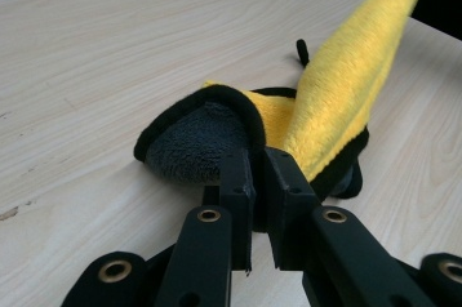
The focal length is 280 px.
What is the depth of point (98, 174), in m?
0.19
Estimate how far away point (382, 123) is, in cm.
27.9
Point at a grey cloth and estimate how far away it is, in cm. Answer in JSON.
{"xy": [208, 134], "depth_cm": 15.1}
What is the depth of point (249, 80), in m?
0.29
